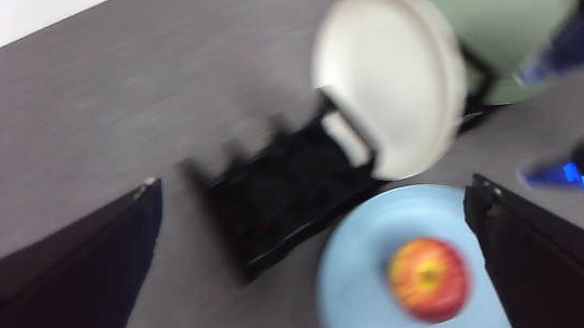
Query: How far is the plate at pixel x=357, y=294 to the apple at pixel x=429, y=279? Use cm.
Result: Approximately 8.9 cm
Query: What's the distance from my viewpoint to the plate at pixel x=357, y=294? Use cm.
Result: Approximately 48.6 cm
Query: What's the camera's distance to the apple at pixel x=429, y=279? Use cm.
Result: Approximately 43.0 cm
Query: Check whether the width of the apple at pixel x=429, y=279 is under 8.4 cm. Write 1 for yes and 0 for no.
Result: 1
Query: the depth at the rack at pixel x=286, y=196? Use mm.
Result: Approximately 540 mm
